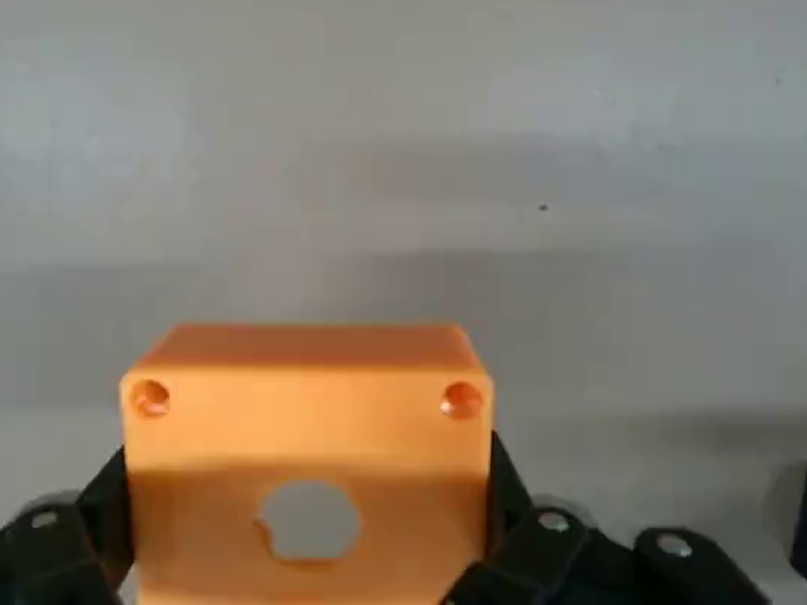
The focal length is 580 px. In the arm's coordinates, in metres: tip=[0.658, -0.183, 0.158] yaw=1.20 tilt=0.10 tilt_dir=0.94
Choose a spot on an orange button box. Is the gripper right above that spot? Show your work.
Orange button box: at (309, 449)
Where the gripper would land: (312, 305)
Error right in the picture ≈ -0.002 m
Error up in the picture ≈ 0.017 m (measured in the arm's xy plane; from this camera angle, the point appears below the landing spot)
Picture right, in the arm's axes = (cos(yaw), sin(yaw)) = (cos(1.20), sin(1.20)) = (0.362, 0.932)
Picture up, in the arm's axes = (-sin(yaw), cos(yaw)) = (-0.932, 0.362)
Move = error right × picture right + error up × picture up = -0.002 × (0.362, 0.932) + 0.017 × (-0.932, 0.362) = (-0.017, 0.004) m
Target = tip + move = (0.658, -0.183) + (-0.017, 0.004) = (0.641, -0.179) m
Length of the move = √((-0.017)² + 0.004²) = 0.017 m
Lined up (within 0.02 m)? 0.017 < 0.02, so yes
